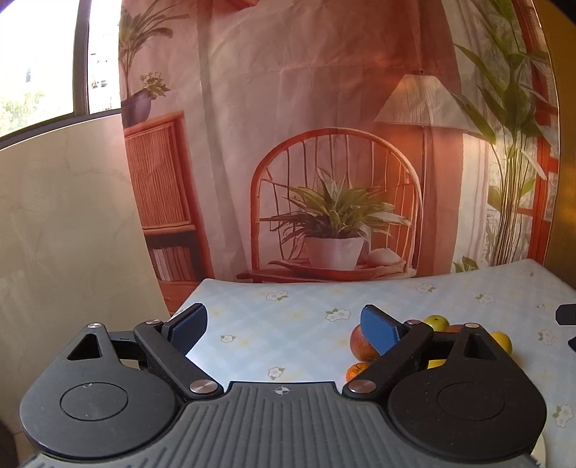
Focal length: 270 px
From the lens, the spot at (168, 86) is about 52.3 centimetres away.
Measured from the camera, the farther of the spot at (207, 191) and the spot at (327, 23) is the spot at (207, 191).
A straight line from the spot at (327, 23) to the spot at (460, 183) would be 47.9 centimetres long.
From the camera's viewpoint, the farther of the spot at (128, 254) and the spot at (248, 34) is the spot at (128, 254).
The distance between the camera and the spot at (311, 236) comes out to 63.7 centimetres.
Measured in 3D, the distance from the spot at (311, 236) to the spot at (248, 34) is 50.4 centimetres.
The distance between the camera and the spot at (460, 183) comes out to 53.4 centimetres.
